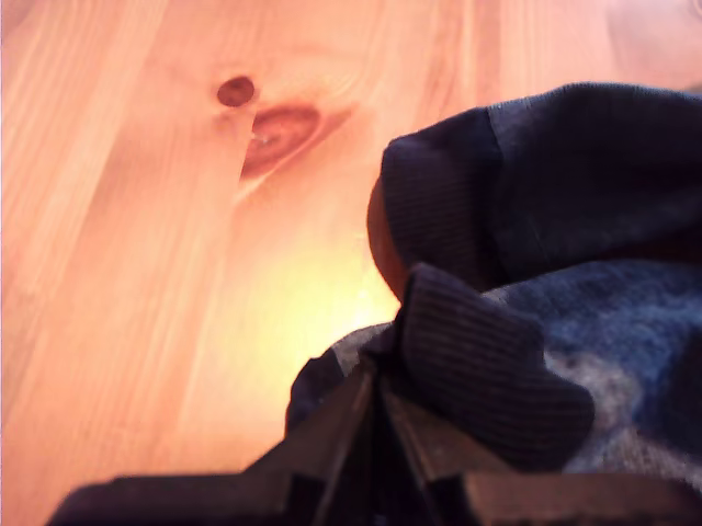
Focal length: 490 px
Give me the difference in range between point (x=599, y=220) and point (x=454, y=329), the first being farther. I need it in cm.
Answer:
The depth offset of point (x=599, y=220) relative to point (x=454, y=329) is 4.9 centimetres.
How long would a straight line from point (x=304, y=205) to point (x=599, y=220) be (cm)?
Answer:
The segment joining point (x=304, y=205) and point (x=599, y=220) has a length of 9.4 centimetres.
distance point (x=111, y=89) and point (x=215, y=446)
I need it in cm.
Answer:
Going straight from point (x=111, y=89) to point (x=215, y=446) covers 13.7 centimetres.
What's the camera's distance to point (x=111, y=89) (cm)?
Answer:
Looking through the camera, point (x=111, y=89) is about 18.6 centimetres away.
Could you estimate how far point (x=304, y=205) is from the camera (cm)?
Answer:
Relative to the camera, point (x=304, y=205) sits at a depth of 17.2 centimetres.
